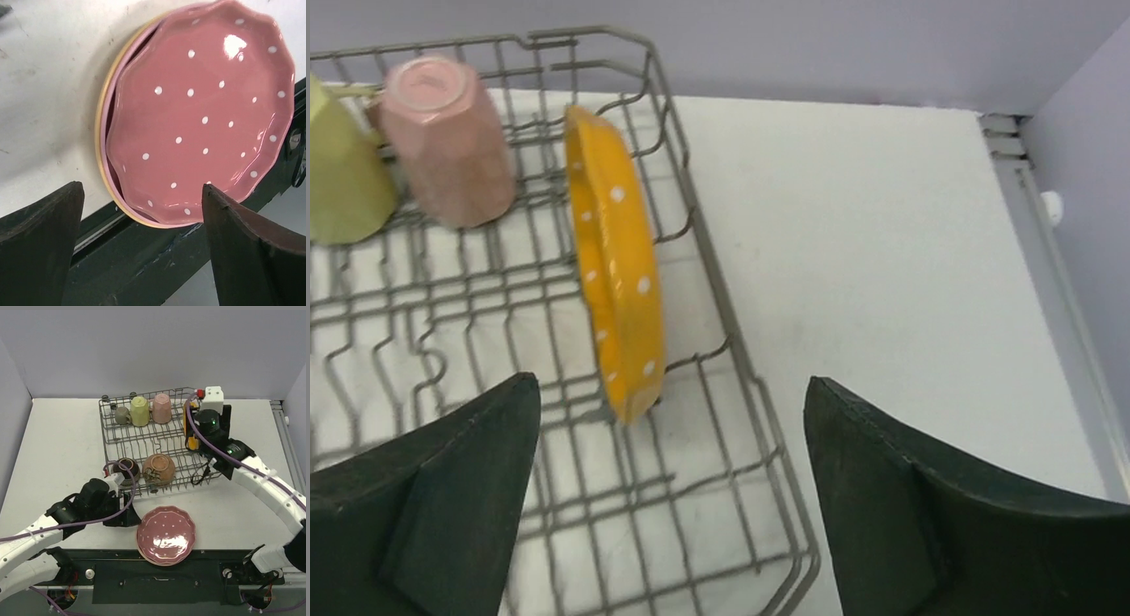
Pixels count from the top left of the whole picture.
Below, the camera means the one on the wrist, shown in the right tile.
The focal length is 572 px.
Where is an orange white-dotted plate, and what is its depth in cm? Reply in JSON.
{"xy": [618, 282], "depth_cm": 27.3}
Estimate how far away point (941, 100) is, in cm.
59.0
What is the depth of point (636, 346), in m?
0.29
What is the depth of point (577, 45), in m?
0.50
